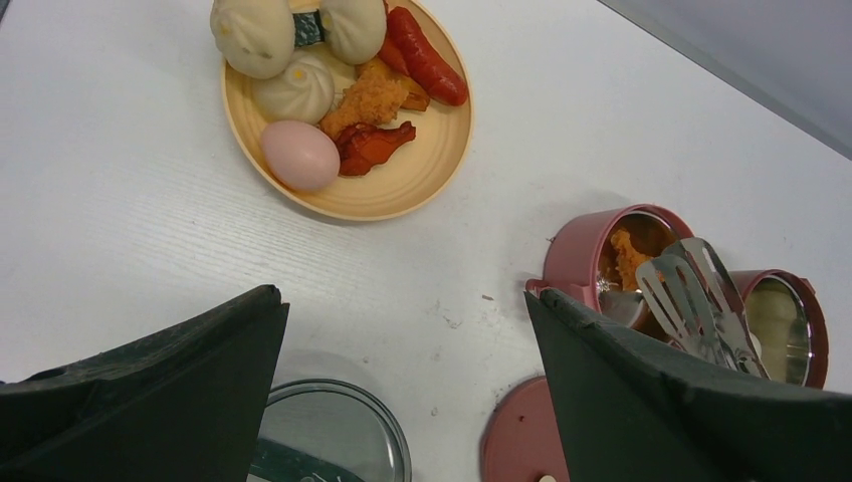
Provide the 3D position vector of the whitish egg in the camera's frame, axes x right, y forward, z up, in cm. -8.6, 30.0, 6.6
